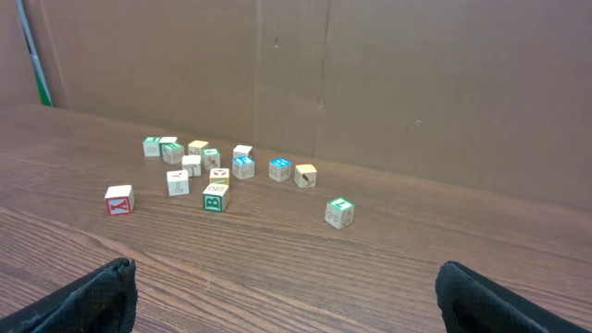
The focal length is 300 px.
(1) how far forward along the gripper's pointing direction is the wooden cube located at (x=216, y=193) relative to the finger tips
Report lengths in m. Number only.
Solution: 0.305
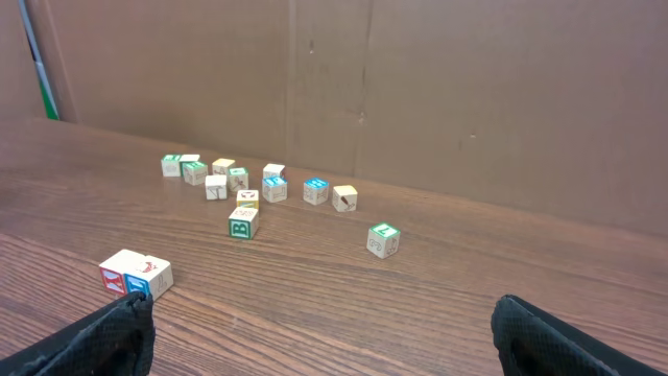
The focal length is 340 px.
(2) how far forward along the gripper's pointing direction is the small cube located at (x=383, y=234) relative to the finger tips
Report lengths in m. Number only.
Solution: 0.287
